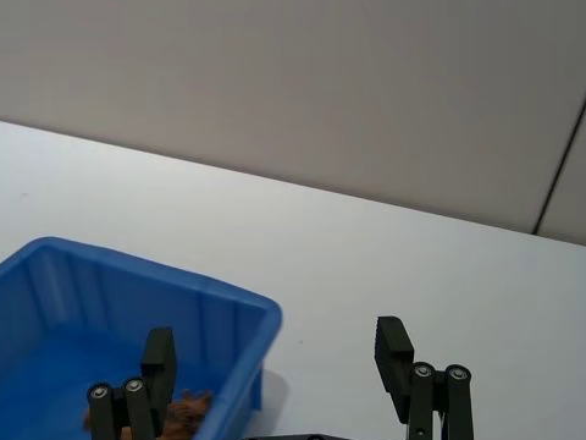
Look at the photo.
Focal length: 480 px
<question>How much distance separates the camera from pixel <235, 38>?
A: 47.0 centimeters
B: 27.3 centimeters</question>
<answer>A: 47.0 centimeters</answer>
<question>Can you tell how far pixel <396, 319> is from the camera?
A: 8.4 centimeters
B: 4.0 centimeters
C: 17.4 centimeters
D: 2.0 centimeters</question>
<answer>C: 17.4 centimeters</answer>
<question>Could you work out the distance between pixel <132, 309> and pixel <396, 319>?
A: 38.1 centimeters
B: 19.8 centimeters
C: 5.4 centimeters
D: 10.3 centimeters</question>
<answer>B: 19.8 centimeters</answer>
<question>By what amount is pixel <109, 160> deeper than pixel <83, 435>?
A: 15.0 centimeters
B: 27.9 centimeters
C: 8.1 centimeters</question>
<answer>B: 27.9 centimeters</answer>
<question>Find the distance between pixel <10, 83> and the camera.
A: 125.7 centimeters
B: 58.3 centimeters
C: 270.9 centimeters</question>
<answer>B: 58.3 centimeters</answer>
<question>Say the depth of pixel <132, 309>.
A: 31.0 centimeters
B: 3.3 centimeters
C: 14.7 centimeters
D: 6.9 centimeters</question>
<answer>A: 31.0 centimeters</answer>
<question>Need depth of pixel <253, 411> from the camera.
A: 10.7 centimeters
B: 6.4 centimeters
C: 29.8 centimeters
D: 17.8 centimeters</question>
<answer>C: 29.8 centimeters</answer>
